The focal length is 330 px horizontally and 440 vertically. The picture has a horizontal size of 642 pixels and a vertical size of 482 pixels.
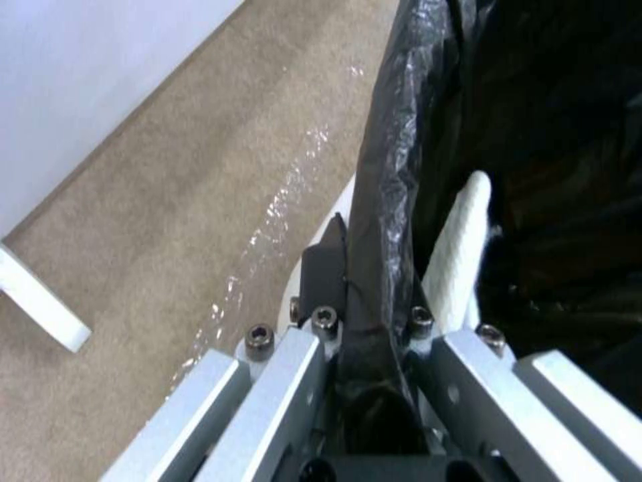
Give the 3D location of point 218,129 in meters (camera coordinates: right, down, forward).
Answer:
(-0.164, -0.134, 0.524)

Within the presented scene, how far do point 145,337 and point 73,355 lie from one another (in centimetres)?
7.8

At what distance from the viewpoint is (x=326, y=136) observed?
0.56 metres

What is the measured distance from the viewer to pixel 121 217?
1.454 feet

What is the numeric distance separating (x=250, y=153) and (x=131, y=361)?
0.905 ft

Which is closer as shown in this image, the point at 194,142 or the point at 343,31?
the point at 194,142

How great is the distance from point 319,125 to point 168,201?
263 millimetres

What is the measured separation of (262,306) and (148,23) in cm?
32.1

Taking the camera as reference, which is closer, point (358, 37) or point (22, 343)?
point (22, 343)

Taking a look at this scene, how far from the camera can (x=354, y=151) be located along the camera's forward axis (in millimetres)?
563

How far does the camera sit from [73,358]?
0.38 m

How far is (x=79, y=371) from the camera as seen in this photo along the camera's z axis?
0.37m

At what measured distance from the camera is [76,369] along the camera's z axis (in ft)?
1.23

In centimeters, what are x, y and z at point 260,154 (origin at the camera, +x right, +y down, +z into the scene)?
(-9.7, -10.4, 52.6)

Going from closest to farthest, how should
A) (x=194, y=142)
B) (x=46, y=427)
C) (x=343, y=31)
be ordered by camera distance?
(x=46, y=427)
(x=194, y=142)
(x=343, y=31)

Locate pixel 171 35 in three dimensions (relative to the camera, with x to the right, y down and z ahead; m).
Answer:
(-0.219, -0.226, 0.475)

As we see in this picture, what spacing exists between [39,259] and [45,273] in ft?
0.06

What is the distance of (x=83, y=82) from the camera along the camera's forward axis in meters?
0.38

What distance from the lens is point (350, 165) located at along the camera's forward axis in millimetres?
552

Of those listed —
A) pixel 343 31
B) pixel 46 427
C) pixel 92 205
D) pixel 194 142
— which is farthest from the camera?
pixel 343 31

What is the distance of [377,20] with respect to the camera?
685 mm

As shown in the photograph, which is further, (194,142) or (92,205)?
(194,142)

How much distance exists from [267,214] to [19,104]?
0.952 ft
